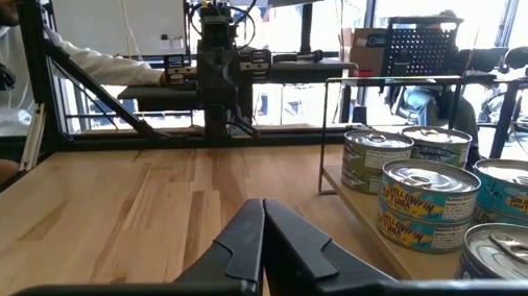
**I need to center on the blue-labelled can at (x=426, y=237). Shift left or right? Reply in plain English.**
Pretty sure it's right.

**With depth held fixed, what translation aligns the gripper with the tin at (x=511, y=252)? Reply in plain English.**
Shift 6.6 inches to the right and 3.1 inches down.

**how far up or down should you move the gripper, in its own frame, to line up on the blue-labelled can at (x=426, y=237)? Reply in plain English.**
Estimate: 4.9 inches down.

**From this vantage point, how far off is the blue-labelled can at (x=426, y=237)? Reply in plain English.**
Roughly 12.2 inches.

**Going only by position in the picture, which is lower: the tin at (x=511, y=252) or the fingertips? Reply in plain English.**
The tin at (x=511, y=252) is lower in the picture.

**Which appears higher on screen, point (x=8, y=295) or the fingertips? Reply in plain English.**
In the camera image, the fingertips appear higher than point (x=8, y=295).

